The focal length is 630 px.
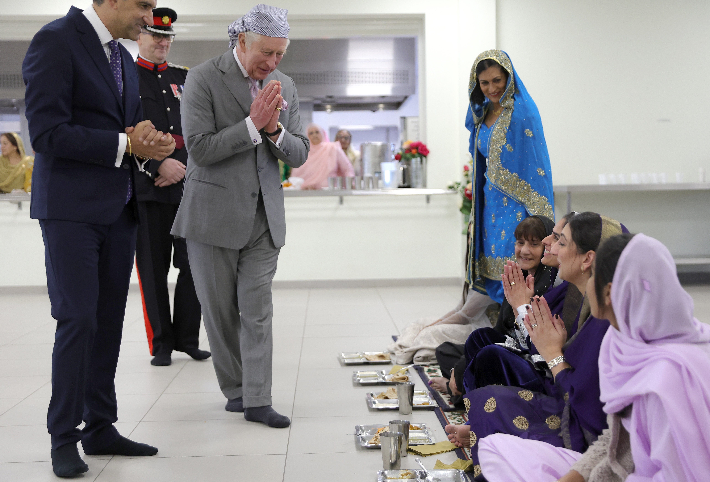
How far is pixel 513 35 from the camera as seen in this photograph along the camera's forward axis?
5.69m

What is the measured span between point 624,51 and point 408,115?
209cm

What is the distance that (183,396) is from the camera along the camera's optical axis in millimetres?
2715

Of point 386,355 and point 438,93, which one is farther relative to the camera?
point 438,93

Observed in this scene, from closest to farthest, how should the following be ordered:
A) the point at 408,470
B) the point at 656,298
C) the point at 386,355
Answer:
1. the point at 656,298
2. the point at 408,470
3. the point at 386,355

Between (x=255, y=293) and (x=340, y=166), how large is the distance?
13.1ft

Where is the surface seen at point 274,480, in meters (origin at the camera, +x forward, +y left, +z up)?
(1.86, 0.24, -0.71)

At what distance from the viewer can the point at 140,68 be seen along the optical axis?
3301mm

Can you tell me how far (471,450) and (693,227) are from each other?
4.89 meters

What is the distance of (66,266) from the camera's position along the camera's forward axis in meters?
1.83

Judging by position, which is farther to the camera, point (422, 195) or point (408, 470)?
point (422, 195)

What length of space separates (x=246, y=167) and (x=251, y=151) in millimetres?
66

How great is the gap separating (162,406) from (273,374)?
0.62m

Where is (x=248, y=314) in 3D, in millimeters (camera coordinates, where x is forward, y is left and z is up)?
(2316, 394, -273)

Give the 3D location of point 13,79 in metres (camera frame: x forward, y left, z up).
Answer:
(6.15, 3.34, 1.58)

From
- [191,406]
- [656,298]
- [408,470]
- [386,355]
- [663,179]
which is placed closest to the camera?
[656,298]

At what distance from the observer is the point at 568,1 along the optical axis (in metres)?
5.64

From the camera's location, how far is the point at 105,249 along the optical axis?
1987mm

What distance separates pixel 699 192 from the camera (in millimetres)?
5792

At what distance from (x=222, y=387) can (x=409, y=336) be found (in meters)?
1.19

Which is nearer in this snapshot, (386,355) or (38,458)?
(38,458)

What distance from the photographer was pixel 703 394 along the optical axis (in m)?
1.13

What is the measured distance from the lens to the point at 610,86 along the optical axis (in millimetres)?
5676
